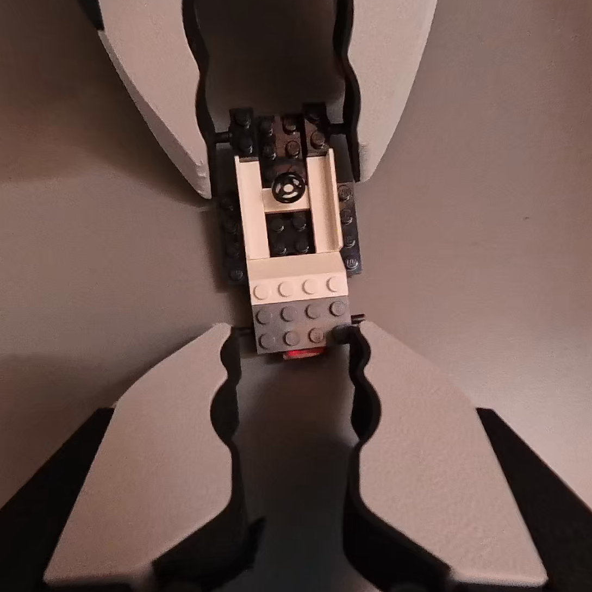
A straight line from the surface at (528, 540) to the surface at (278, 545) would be ten centimetres long.
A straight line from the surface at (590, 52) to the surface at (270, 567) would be twenty-three centimetres long.
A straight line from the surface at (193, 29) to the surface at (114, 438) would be eleven centimetres long.
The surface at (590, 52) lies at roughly nineteen centimetres from the camera.
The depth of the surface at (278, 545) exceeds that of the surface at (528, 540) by eight centimetres.
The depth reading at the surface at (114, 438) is eight centimetres.
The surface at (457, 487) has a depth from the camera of seven centimetres.
